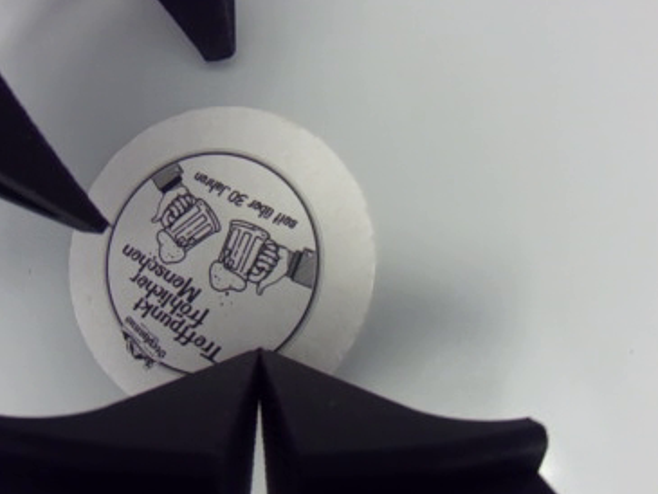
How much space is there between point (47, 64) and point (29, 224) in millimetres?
77

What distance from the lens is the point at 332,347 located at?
0.114 metres

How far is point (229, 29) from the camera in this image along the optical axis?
0.115m

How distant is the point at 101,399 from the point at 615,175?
0.193m

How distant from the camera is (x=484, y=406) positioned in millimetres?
110

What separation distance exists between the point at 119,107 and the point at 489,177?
0.429ft

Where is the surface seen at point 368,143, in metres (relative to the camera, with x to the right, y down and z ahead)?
(0.013, -0.032, 0.124)

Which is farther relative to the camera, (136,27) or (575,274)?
(136,27)

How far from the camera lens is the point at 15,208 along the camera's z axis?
0.129 m

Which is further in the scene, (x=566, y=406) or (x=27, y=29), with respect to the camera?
(x=27, y=29)

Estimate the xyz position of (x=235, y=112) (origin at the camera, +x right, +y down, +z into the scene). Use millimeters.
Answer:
(-30, -44, 128)

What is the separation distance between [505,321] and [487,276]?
15mm

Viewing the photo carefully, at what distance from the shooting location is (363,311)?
116 millimetres

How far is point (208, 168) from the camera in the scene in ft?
0.407

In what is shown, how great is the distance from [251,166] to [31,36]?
0.146 m

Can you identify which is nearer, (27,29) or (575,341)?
(575,341)

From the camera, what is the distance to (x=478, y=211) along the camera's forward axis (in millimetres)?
119

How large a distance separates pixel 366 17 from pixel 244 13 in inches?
1.80

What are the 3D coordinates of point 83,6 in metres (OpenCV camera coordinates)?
(-0.110, -0.116, 0.143)

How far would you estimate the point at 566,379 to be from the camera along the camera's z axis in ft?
0.359

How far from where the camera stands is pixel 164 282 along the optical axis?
0.398 feet
